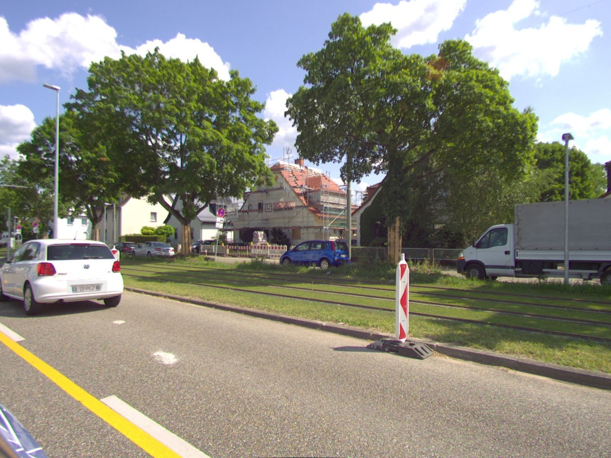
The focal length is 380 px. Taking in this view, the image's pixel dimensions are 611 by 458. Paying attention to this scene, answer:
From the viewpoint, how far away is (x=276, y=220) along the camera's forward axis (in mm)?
40768

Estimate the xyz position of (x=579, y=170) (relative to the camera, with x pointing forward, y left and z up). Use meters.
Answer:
(38.28, -27.51, 5.74)

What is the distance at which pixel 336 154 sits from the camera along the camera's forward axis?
19430 mm

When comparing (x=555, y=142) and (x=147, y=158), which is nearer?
(x=147, y=158)

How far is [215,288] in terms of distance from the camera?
1208 centimetres

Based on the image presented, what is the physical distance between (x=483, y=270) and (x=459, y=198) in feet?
26.7

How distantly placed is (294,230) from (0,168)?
123 feet

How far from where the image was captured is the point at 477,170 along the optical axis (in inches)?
551

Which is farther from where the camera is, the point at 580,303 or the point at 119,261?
the point at 580,303

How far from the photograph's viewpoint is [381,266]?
1663cm

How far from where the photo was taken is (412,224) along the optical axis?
2547 centimetres

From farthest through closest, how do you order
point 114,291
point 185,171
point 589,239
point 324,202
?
point 324,202 > point 185,171 > point 589,239 > point 114,291

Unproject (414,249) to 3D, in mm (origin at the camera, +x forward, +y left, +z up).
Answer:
(24219, -6909, -1270)

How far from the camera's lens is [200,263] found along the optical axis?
23.0m

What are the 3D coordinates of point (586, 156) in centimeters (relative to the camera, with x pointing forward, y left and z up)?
(3829, -2823, 710)

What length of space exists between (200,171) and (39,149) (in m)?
20.4

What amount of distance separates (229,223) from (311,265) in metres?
28.2

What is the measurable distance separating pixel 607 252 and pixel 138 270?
13.1m

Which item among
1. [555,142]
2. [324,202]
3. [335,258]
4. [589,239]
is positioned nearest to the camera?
[589,239]

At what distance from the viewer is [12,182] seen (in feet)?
147

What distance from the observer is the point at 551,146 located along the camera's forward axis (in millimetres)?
39009

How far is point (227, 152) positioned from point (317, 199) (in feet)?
53.7

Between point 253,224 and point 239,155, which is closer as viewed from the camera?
point 239,155
